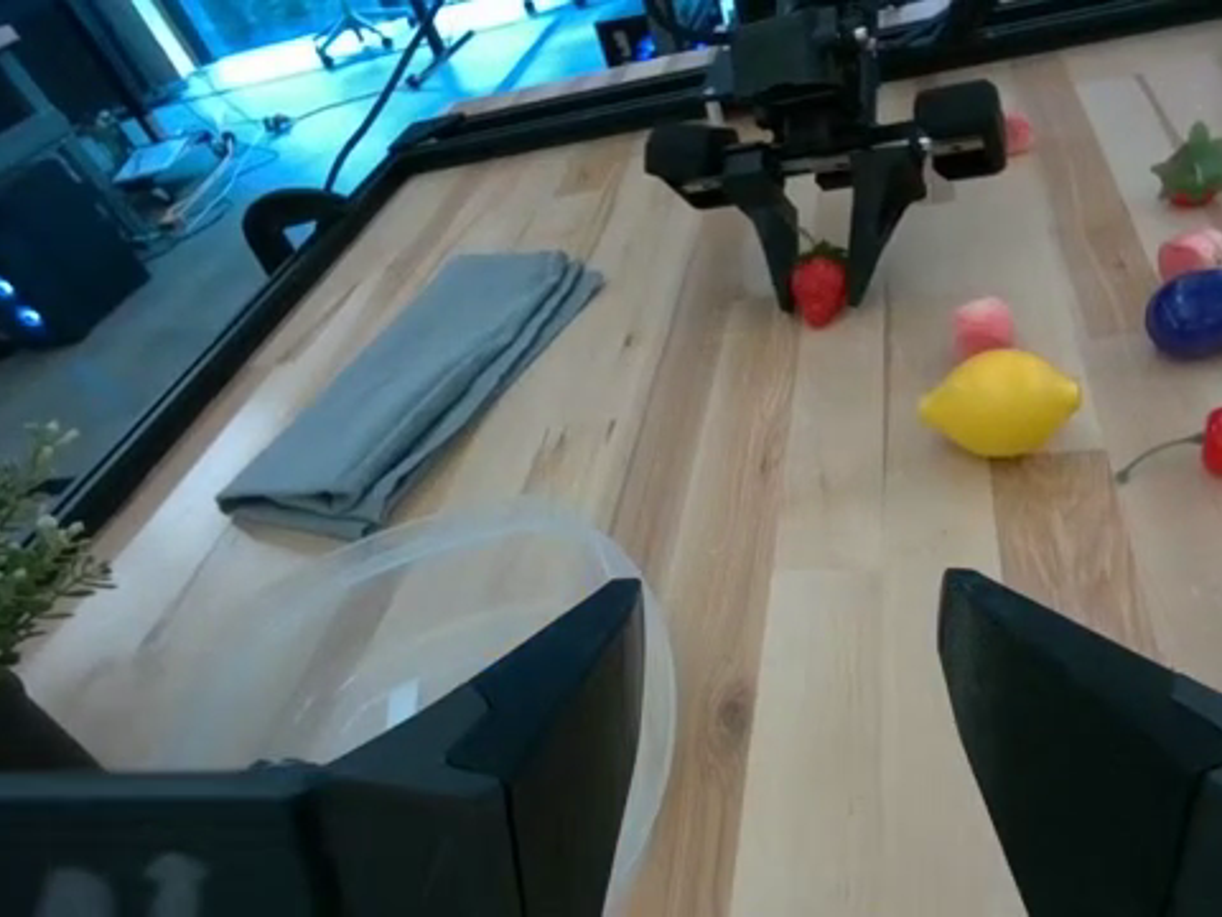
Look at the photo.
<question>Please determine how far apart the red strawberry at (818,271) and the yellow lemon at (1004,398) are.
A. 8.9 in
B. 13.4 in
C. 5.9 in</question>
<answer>C</answer>
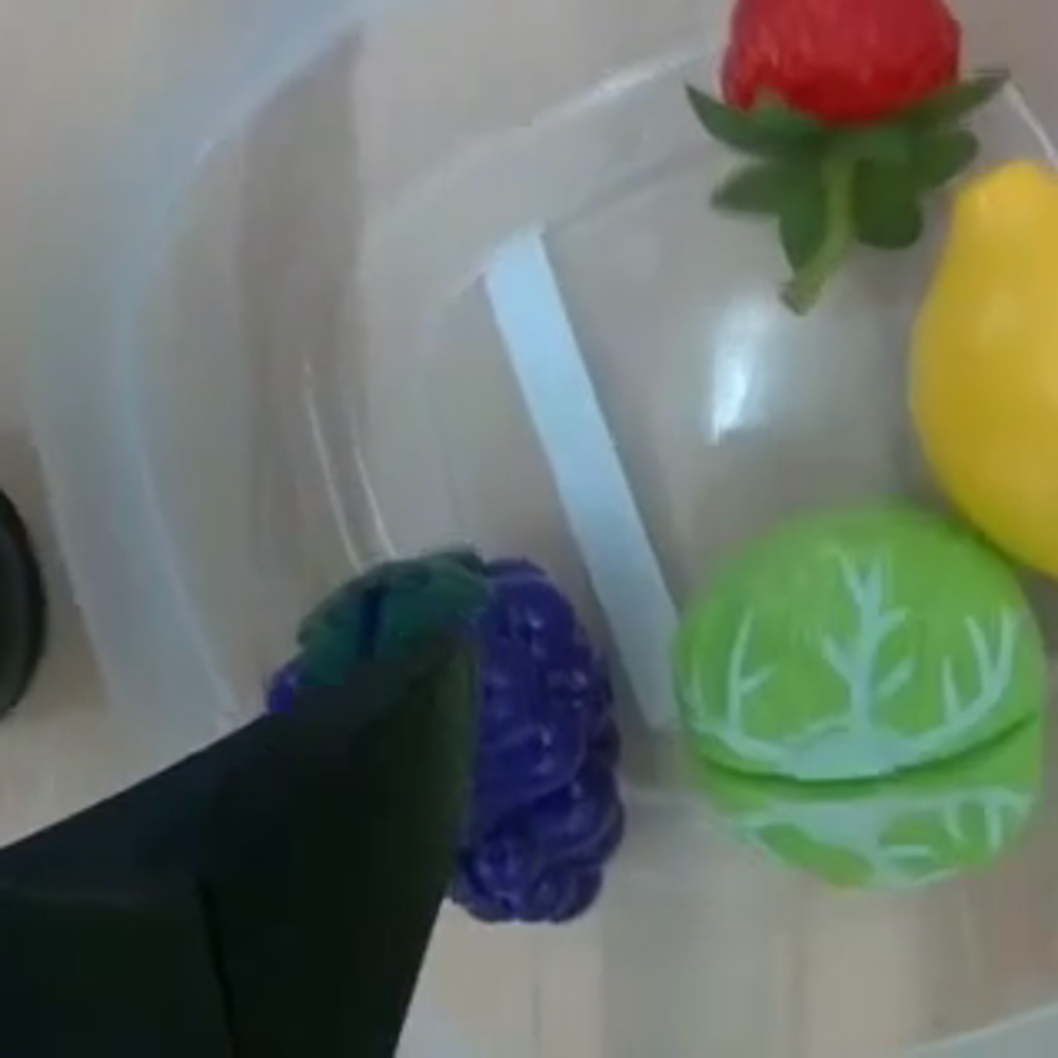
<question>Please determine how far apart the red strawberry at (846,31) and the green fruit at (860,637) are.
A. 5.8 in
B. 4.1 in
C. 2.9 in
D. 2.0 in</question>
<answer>C</answer>
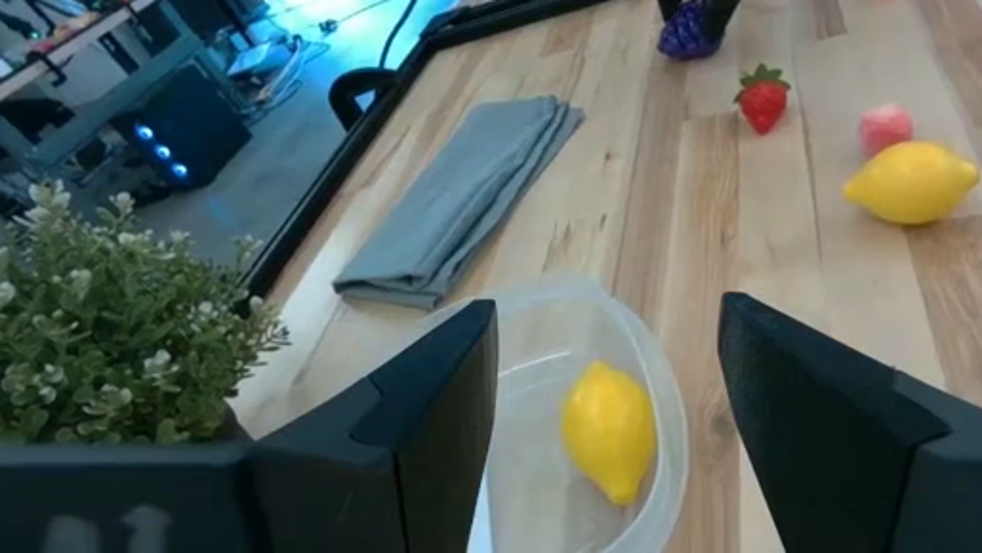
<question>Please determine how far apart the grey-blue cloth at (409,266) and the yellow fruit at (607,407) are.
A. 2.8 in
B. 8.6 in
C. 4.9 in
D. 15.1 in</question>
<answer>B</answer>
